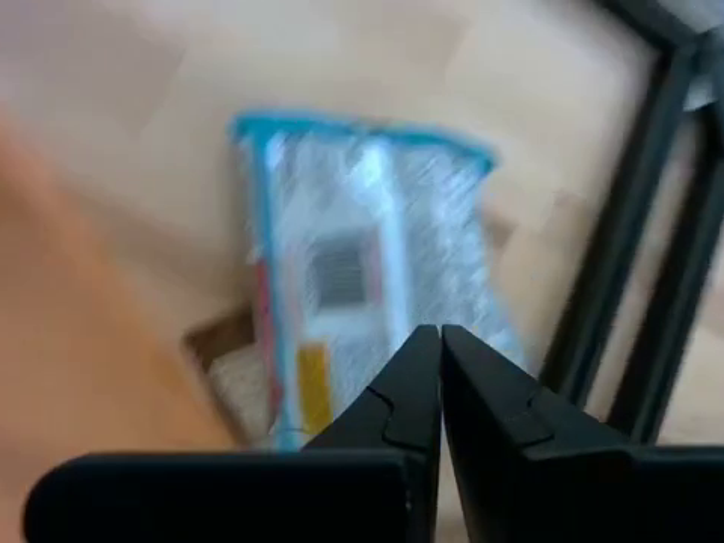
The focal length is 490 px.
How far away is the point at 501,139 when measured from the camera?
0.864 ft

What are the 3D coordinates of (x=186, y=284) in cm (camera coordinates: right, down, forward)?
(-7.7, 0.6, 22.4)

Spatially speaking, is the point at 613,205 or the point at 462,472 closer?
the point at 462,472

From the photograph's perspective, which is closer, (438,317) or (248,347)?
(438,317)

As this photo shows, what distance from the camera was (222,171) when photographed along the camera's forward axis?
0.228 m

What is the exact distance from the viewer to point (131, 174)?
0.720ft

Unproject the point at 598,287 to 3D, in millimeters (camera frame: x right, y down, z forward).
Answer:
(130, 9, 261)

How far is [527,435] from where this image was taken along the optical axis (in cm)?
6.0

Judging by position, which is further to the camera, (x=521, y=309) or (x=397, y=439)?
(x=521, y=309)

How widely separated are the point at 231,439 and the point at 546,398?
18.8 centimetres

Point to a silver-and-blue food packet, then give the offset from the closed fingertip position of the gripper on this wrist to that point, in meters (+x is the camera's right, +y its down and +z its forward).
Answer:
(361,264), offset (-0.020, -0.021, 0.088)

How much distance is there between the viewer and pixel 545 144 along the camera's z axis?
0.885 feet

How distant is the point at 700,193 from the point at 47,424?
35.8cm

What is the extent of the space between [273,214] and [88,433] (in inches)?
4.78

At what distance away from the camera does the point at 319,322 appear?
19.5cm

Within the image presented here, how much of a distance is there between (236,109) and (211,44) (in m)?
0.031

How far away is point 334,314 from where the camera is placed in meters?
0.195

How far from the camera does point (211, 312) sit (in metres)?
0.226
